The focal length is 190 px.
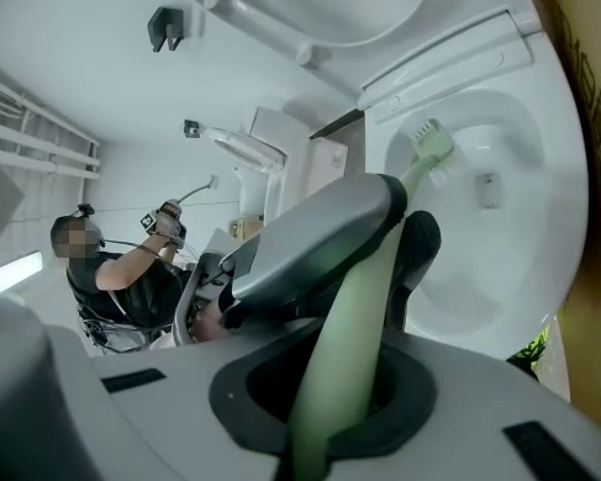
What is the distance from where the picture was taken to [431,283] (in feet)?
1.126

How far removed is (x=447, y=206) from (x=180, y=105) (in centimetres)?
180.9

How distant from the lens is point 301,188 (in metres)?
1.119

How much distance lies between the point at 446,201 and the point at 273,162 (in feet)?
2.973

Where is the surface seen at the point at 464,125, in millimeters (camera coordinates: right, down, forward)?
(329, -236, 251)

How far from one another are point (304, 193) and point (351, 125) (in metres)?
0.615

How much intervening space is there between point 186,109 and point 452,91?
1.750 meters

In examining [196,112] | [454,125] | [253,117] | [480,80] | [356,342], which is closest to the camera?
[356,342]

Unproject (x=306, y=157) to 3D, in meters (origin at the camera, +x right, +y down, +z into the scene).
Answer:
(0.028, -0.507, 1.074)

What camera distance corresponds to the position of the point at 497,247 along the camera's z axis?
11.50 inches

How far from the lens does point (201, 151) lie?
2.161 meters

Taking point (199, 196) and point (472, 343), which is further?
point (199, 196)

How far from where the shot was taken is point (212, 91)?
973mm

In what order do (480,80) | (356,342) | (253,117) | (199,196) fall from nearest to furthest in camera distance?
1. (356,342)
2. (480,80)
3. (253,117)
4. (199,196)

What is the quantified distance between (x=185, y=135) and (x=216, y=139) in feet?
3.049

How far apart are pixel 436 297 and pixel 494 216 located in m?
0.273

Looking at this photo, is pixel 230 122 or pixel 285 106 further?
pixel 230 122

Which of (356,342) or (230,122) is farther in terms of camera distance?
(230,122)

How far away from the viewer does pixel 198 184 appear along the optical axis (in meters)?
2.426

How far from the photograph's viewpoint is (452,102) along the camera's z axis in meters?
0.206

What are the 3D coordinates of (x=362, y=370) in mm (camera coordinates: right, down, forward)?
(23, 53, 64)

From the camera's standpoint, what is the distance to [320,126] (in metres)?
1.256

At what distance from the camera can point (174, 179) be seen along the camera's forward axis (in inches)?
92.94
